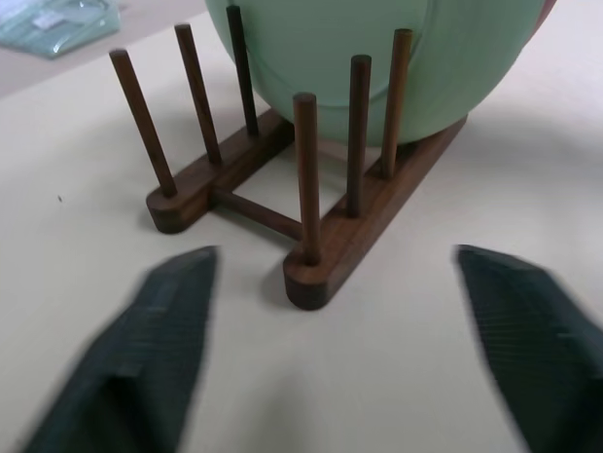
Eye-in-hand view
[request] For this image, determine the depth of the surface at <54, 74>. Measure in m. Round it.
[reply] about 0.39m
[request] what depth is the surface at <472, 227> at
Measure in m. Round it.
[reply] about 0.20m
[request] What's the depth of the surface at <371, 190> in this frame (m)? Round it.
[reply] about 0.20m
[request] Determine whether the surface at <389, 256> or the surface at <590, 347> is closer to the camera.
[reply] the surface at <590, 347>
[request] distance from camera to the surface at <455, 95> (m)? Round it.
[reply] about 0.18m
